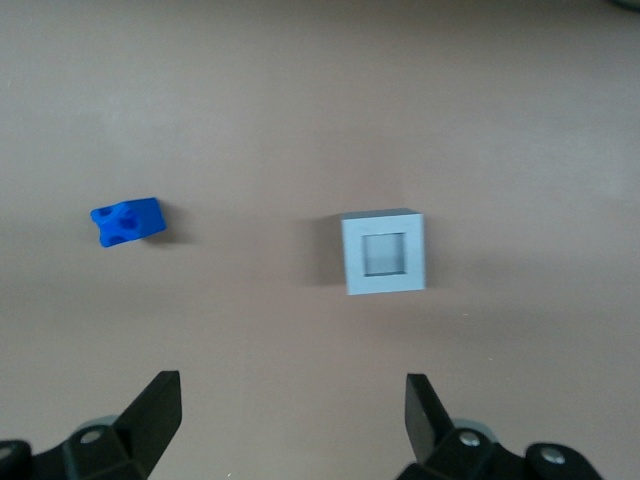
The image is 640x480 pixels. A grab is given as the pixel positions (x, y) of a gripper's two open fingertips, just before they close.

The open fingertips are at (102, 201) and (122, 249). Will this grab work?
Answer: Yes

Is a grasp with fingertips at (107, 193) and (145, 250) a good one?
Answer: Yes

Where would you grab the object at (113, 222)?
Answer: [[106, 193], [139, 251]]

